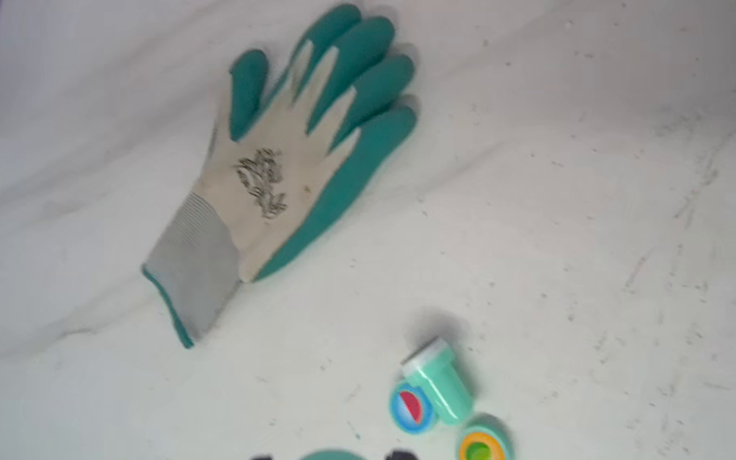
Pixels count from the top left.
From the viewpoint of this photo, the orange cap located at [483, 453] is 0.274 m away.
From where the picture was taken, the table located at [568, 121] is about 0.275 m away.
Pixel [496, 226] sits 0.287 m from the camera.
In this image, the depth of pixel [360, 123] is roughly 0.310 m.
The estimated depth of the tipped mint stamp located at [443, 386] from the camera is 0.272 m.
The camera's distance to pixel [689, 358] comes out to 0.247 m.
The straight-line distance between pixel [160, 178] and the table located at [568, 121] is 0.285 m.
